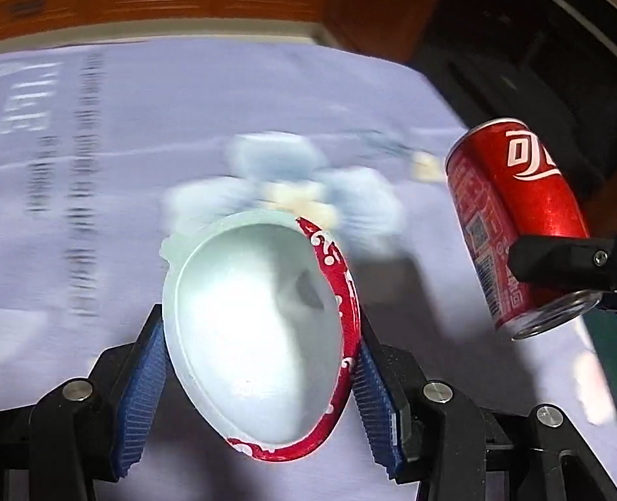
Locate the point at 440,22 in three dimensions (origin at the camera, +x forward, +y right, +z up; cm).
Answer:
(83.6, 34.1, 54.3)

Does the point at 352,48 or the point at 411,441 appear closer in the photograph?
the point at 411,441

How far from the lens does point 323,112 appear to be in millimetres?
349

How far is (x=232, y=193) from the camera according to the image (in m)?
0.270

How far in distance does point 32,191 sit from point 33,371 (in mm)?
125

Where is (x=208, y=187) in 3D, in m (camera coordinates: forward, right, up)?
(0.267, -0.068, 0.043)

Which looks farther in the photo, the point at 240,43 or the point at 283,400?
the point at 240,43

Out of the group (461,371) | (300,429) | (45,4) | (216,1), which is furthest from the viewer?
(216,1)

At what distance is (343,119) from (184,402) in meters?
0.272

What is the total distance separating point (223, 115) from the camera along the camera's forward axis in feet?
1.020

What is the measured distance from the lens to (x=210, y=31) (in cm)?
121.0

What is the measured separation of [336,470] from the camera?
193 mm

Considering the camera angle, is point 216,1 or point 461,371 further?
point 216,1

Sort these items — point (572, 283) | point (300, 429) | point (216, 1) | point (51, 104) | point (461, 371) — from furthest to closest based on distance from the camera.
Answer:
point (216, 1) → point (51, 104) → point (461, 371) → point (572, 283) → point (300, 429)

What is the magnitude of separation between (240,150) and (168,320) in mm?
212

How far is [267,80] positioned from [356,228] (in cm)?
17.6

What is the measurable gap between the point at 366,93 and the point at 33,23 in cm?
117.5

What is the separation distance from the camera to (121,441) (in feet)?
0.212

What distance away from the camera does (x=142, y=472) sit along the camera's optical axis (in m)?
0.164

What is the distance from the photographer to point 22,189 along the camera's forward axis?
22.2cm

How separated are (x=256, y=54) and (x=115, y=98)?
15.7 cm

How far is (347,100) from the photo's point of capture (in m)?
0.369

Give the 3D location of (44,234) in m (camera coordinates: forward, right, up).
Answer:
(0.212, -0.163, 0.007)
